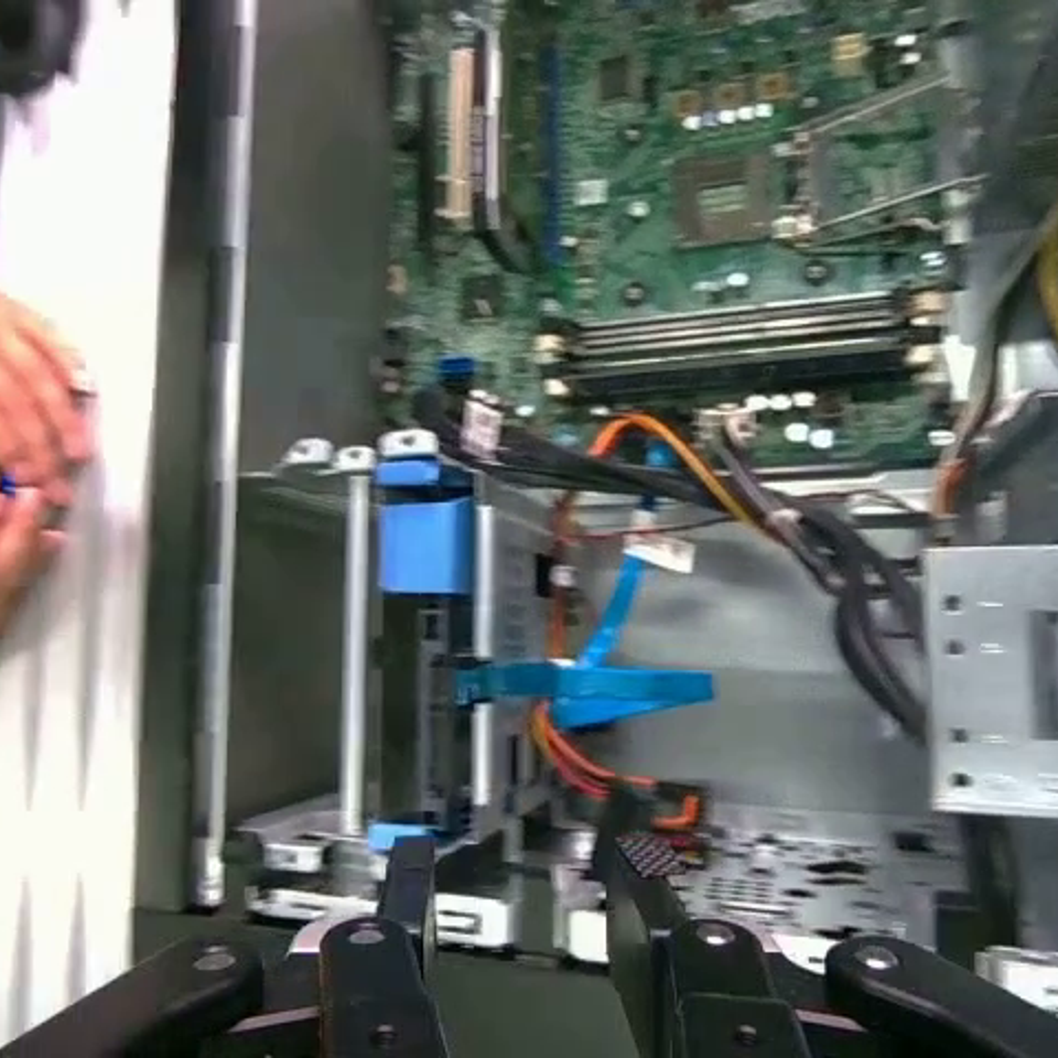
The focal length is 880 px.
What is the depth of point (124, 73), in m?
0.543
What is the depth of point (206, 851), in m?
0.260
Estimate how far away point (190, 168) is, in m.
0.282
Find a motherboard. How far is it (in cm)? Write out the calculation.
Position in the image: (673, 208)
Edge pixels: (395, 216), (945, 238)
Apparent span = √((945 − 395)² + (238 − 216)²) = 550 px
Actual span ≈ 24.9 cm
Depth = focal length × actual span ÷ apparent span = 880 × 24.9 ÷ 550 = 39.8 cm
